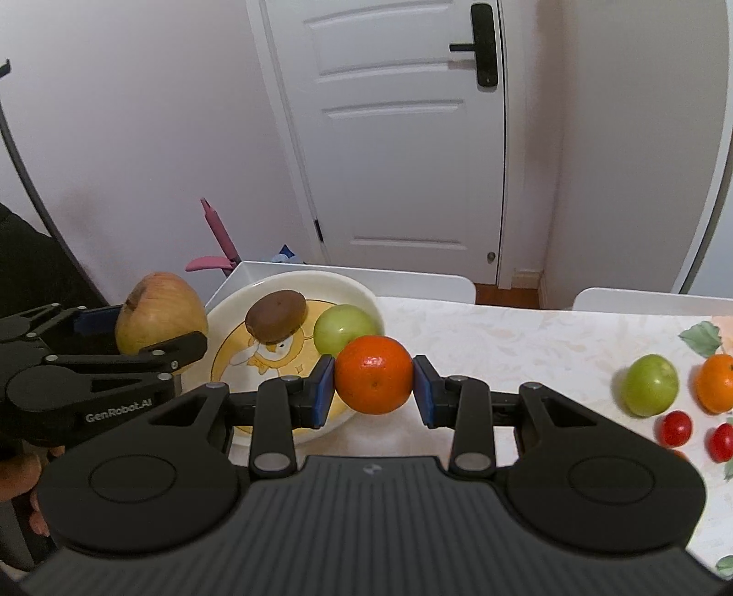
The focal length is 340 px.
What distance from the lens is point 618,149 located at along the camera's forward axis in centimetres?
48.7

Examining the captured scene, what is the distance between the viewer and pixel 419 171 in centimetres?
116.4

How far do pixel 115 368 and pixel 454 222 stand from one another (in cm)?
124.7

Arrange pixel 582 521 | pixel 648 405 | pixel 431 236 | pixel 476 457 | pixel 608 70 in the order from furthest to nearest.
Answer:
pixel 431 236
pixel 608 70
pixel 648 405
pixel 476 457
pixel 582 521

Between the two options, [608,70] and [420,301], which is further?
[608,70]

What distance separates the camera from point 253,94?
101.1 centimetres

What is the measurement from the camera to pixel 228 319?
0.346 m

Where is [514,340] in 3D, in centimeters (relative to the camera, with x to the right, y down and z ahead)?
(13.5, 5.5, 29.8)

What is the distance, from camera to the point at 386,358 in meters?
0.126

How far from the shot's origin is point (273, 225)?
125.2 cm

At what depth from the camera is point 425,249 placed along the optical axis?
4.545ft

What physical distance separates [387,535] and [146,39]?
0.992m

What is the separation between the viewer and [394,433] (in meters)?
0.251

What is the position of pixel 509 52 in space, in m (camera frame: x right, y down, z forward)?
(0.415, -0.685, 0.790)

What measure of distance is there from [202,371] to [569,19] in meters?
1.105

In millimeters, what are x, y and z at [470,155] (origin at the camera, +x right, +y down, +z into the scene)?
(339, -425, 1068)

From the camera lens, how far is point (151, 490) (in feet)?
0.136

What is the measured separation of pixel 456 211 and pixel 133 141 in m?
1.076

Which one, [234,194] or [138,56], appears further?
[234,194]

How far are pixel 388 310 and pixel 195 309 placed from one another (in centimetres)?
20.3

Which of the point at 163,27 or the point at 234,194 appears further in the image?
the point at 234,194

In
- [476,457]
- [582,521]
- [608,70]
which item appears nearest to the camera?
[582,521]

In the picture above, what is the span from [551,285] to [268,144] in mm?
1156
